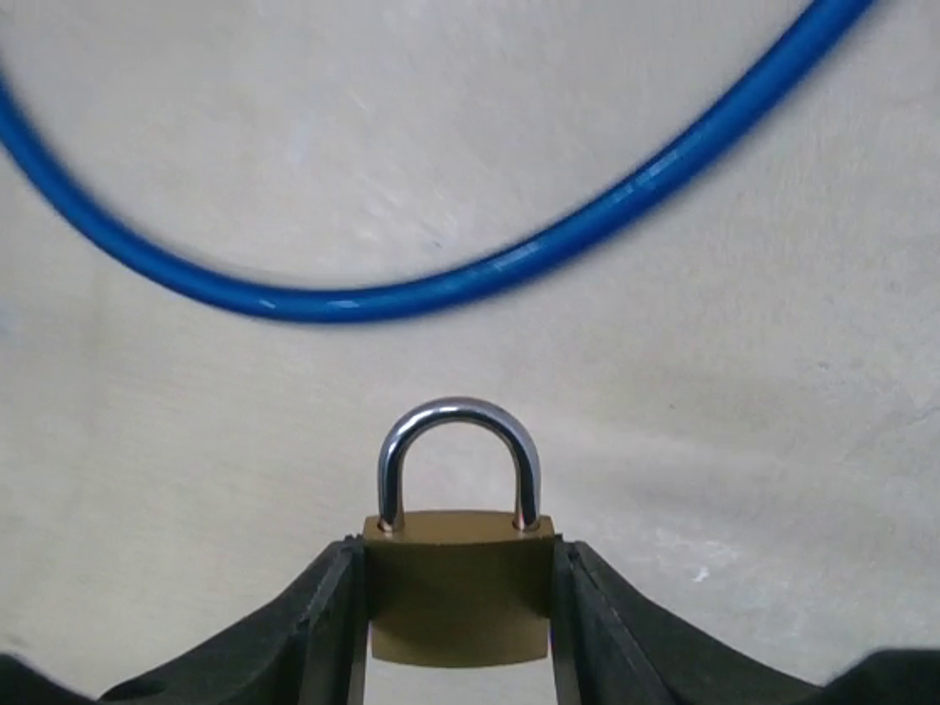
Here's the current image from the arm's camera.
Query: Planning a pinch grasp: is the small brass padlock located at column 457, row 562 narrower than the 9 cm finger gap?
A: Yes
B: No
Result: A
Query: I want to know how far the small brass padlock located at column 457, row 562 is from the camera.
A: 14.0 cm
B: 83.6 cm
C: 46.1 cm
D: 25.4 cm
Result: A
